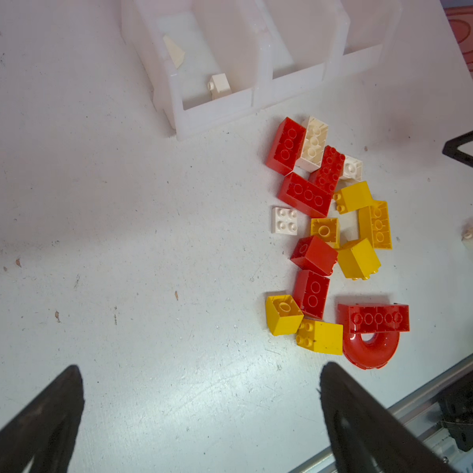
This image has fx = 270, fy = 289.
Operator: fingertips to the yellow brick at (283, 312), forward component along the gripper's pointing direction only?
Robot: ~17.3 centimetres
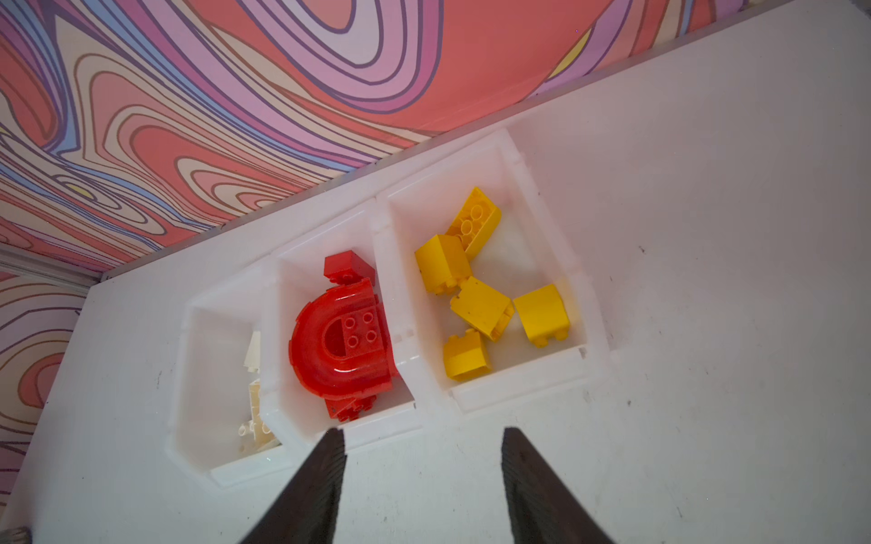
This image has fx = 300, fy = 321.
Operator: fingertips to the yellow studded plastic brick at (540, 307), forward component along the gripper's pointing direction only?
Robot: ~13.0 centimetres
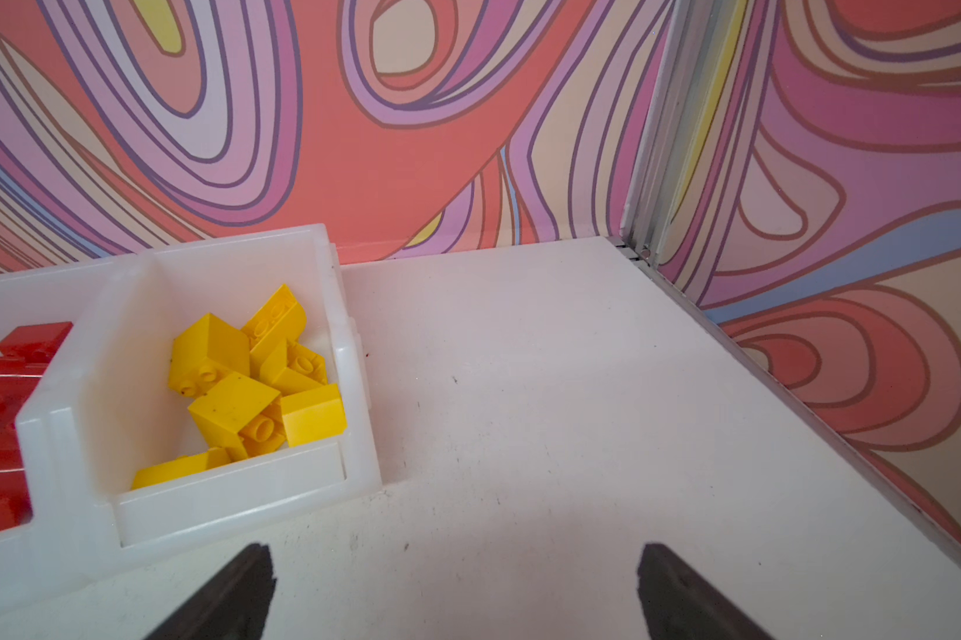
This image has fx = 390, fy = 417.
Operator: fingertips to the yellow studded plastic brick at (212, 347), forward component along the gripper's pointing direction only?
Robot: ~15.1 centimetres
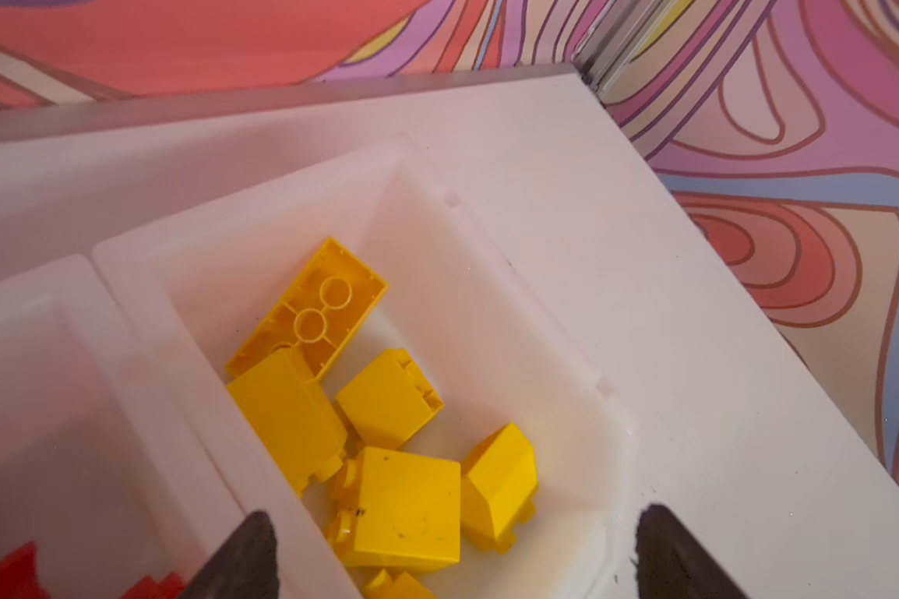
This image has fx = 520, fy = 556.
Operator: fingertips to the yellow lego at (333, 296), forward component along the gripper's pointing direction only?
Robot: ~12.5 centimetres
